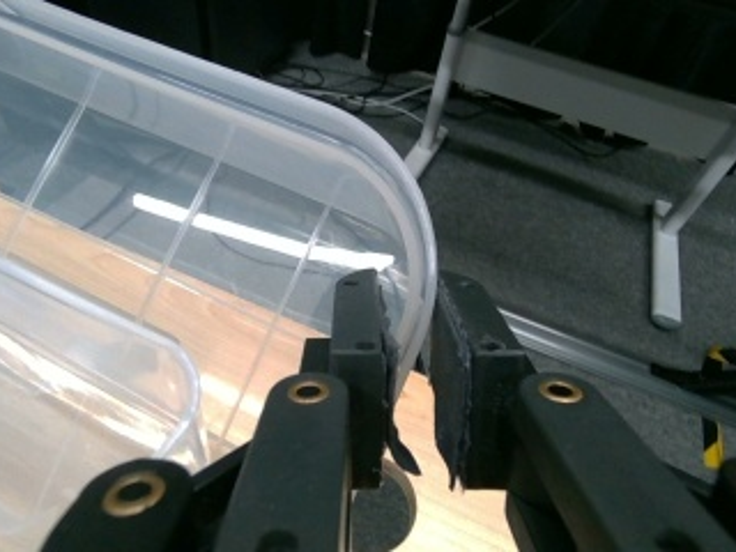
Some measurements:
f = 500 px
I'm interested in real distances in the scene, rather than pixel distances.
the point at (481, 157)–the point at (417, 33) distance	0.53 m
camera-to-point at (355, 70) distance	1.87 m
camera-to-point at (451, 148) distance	1.65 m
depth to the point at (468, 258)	1.33 m
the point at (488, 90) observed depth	1.42 m
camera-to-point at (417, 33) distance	1.76 m
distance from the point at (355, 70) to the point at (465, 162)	0.60 m
